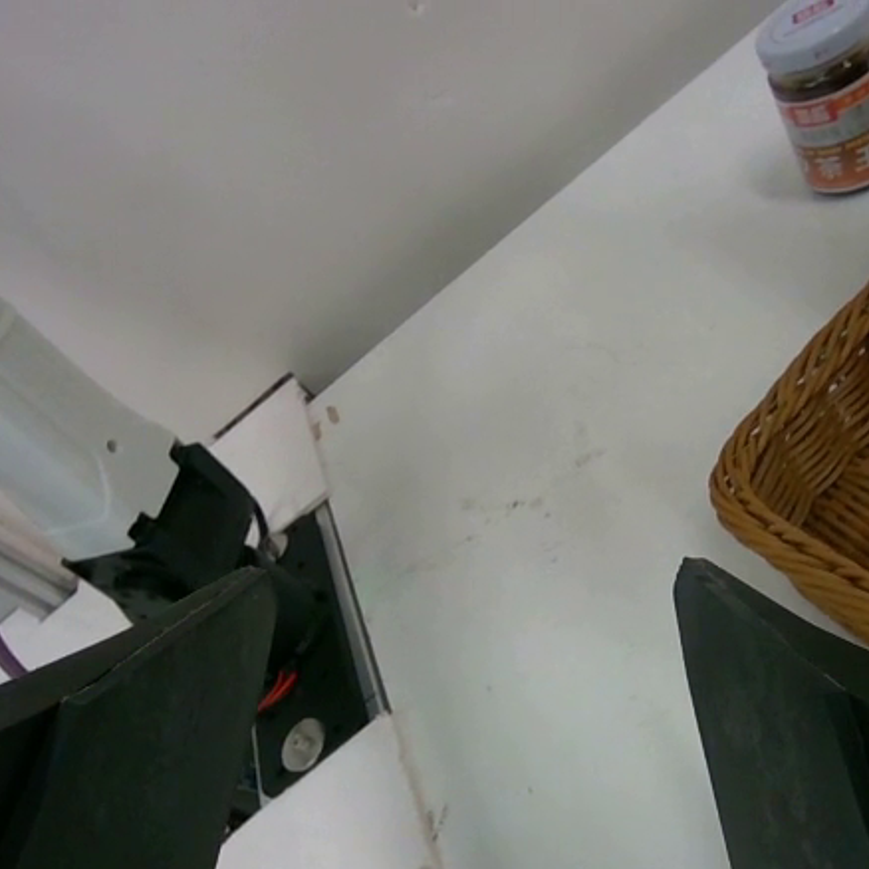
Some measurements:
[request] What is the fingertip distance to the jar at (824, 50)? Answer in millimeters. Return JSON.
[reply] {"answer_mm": 370}
